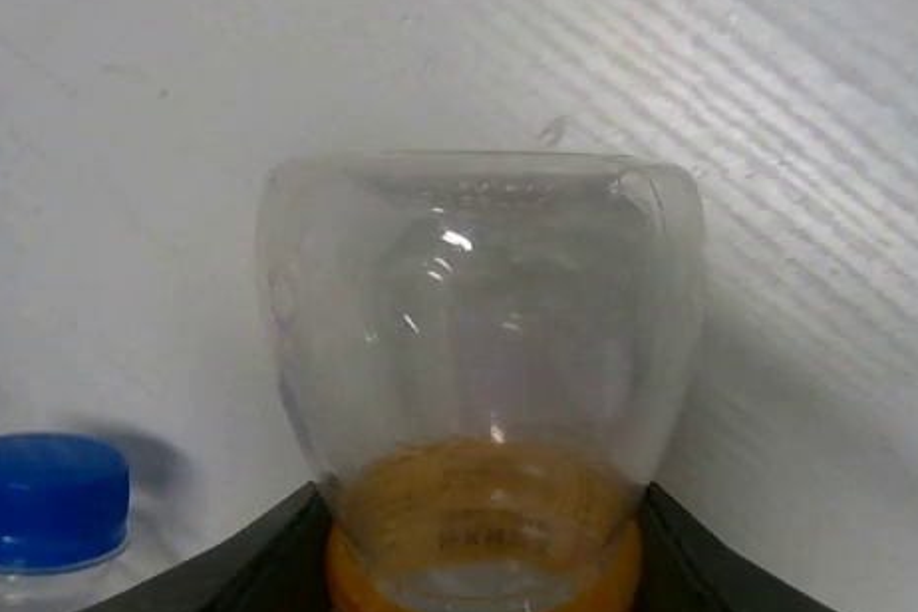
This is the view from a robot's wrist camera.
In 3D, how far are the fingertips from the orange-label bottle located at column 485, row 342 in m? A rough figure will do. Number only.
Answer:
0.03
